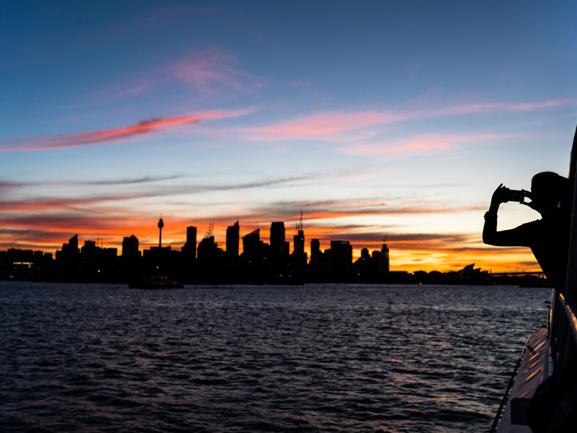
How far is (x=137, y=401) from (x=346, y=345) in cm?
2179

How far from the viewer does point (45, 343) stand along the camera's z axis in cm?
4105

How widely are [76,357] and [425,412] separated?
23091 millimetres

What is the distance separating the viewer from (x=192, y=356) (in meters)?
33.9

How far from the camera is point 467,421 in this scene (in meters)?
17.6

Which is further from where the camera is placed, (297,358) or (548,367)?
(297,358)

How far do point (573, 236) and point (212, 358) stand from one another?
31.1 metres

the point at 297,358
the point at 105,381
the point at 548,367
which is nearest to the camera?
the point at 548,367

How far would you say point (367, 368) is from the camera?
94.5 feet

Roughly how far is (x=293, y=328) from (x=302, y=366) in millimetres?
25429

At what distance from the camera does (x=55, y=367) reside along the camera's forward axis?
28915mm

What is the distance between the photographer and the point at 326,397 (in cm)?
2107

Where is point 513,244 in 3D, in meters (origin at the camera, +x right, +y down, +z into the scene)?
(2.01, 0.25, 4.81)

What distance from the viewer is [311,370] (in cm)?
2806

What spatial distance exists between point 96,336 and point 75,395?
26.6 meters

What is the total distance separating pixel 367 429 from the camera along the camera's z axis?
658 inches

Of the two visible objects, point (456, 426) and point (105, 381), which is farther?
point (105, 381)

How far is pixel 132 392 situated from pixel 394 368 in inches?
538

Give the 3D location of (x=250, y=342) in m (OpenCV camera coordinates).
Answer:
(-2.92, 9.63, 41.42)

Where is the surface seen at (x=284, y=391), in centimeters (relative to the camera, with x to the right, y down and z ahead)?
(-14, 723, 2236)

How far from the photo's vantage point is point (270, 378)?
25374 millimetres

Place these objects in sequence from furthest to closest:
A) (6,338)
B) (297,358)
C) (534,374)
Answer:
(6,338), (297,358), (534,374)

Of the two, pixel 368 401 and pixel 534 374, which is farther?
pixel 368 401
